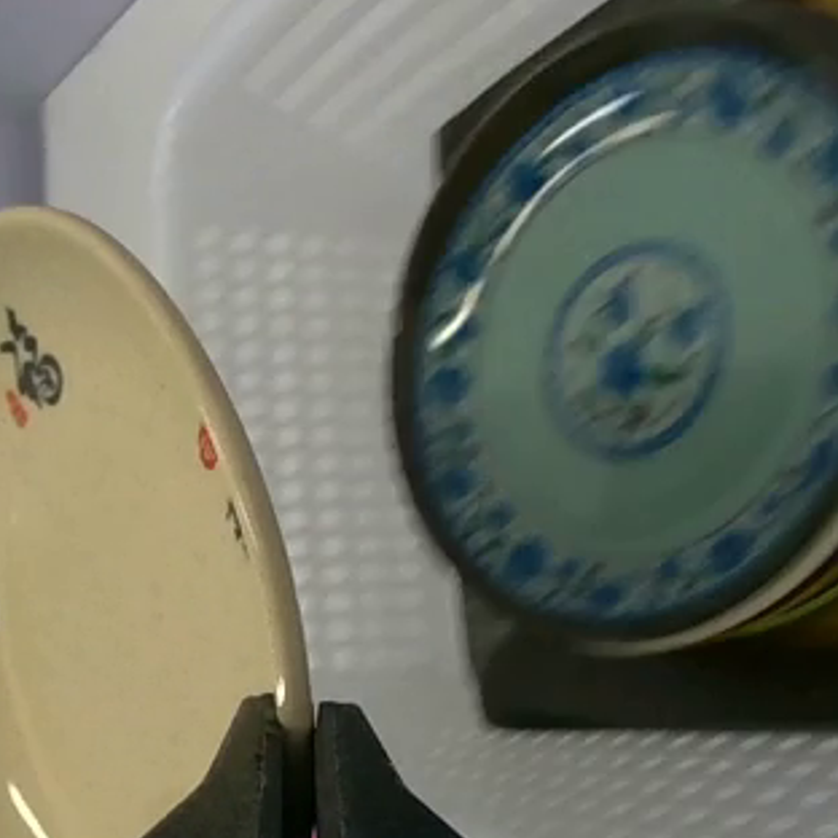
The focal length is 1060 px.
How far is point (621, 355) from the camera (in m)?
0.263
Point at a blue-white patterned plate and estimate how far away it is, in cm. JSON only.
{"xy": [680, 286], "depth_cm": 24.8}
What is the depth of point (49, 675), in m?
0.228
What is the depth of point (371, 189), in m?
0.383
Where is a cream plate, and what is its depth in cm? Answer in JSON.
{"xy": [95, 584], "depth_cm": 20.6}
